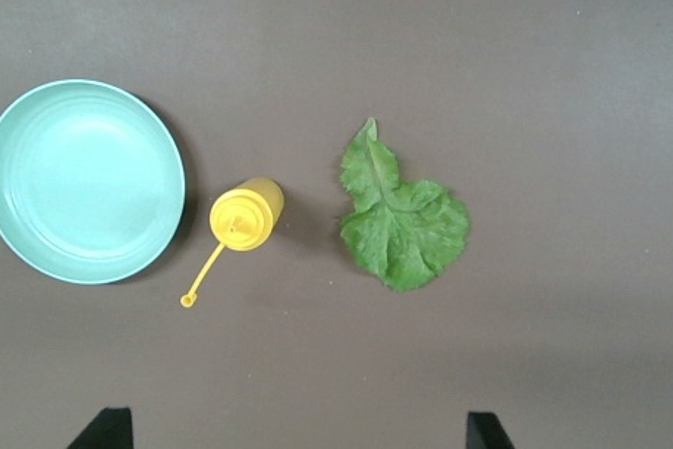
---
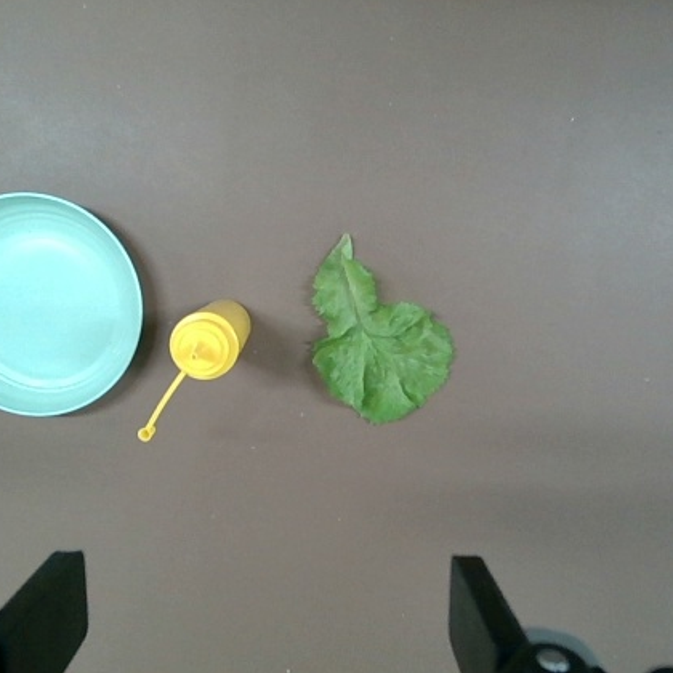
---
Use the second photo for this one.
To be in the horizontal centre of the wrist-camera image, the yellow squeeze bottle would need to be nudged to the right.
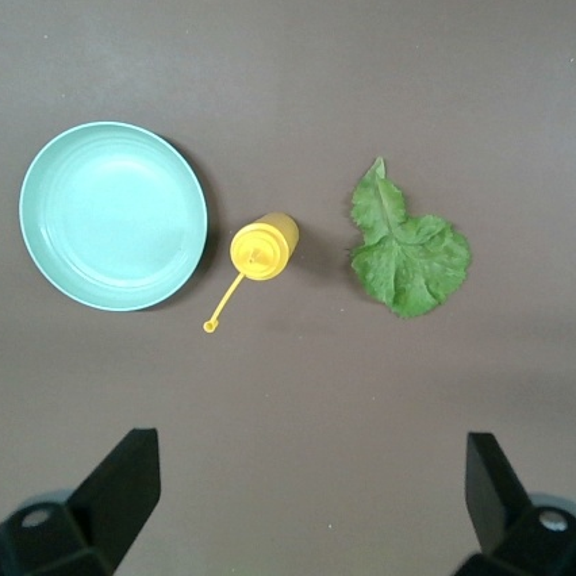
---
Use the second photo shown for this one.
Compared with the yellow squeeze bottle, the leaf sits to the right in the photo.
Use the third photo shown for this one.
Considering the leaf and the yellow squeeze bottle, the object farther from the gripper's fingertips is the leaf.
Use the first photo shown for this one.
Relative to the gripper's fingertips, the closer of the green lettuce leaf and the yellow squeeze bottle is the yellow squeeze bottle.
